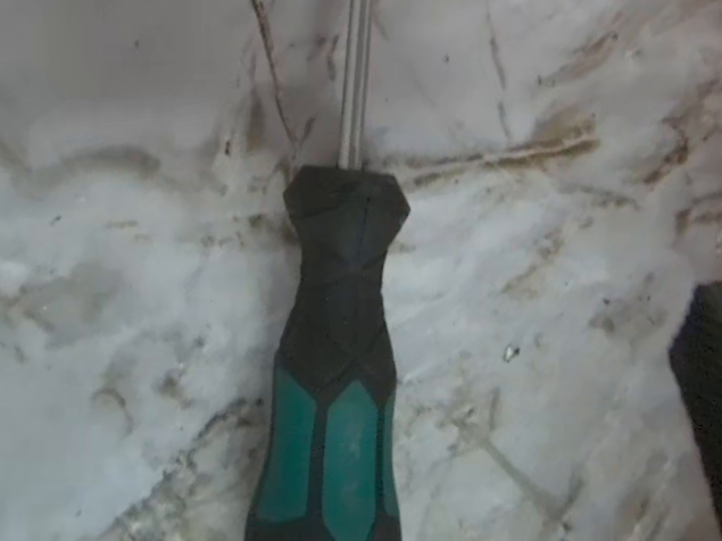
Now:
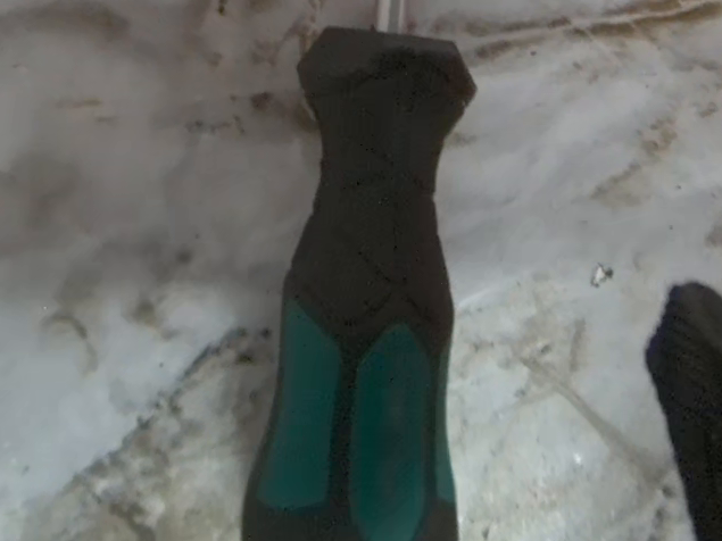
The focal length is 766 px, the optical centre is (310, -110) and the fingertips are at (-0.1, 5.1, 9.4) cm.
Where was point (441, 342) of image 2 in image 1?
[389, 398]
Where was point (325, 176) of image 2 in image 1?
[304, 278]
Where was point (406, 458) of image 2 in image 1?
[363, 481]
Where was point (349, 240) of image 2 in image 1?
[320, 325]
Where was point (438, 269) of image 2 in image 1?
[386, 348]
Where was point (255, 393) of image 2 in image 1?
[252, 450]
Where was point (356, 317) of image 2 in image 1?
[326, 380]
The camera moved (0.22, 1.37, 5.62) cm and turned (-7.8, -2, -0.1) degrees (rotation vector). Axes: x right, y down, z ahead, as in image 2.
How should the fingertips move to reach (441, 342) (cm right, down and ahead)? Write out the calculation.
Same point in image 1: (389, 398)
Lens distortion: small, but non-square pixels can throw off triangulation
Depth by eye ≈ 11.1 cm
Right of the camera ≈ 1.9 cm
Down from the camera ≈ 6.1 cm
From the fingertips = (right, down, depth) − fingertips = (1.9, 6.1, 11.1) − (-0.1, 5.1, 9.4) = (2.0, 1.0, 1.7) cm
If I closed now, would that point be between the fingertips? maybe
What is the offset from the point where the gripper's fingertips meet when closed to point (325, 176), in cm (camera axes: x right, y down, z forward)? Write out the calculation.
Same point in image 1: (304, 278)
Lens distortion: small, but non-square pixels can throw off triangulation
Depth by eye ≈ 11.9 cm
Right of the camera ≈ 0.2 cm
Down from the camera ≈ 4.2 cm
From the fingertips = (right, down, depth) − fingertips = (0.2, 4.2, 11.9) − (-0.1, 5.1, 9.4) = (0.3, -0.9, 2.5) cm
If I closed now, would that point be between the fingertips? no
